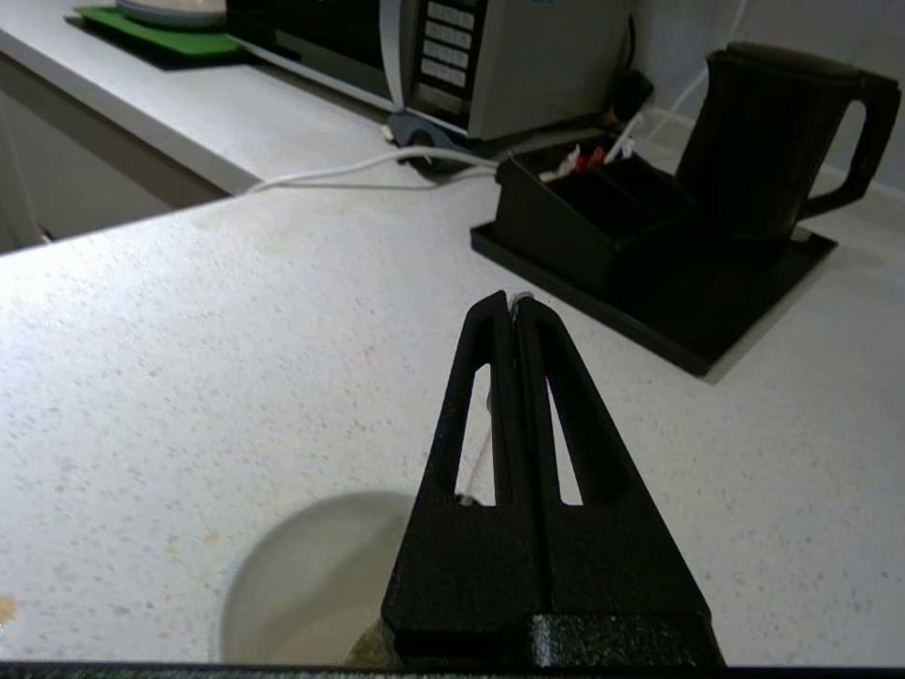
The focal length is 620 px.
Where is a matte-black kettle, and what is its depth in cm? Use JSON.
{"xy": [782, 91], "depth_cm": 54.2}
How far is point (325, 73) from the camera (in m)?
0.82
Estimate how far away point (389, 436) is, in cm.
36.5
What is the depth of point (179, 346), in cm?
39.9
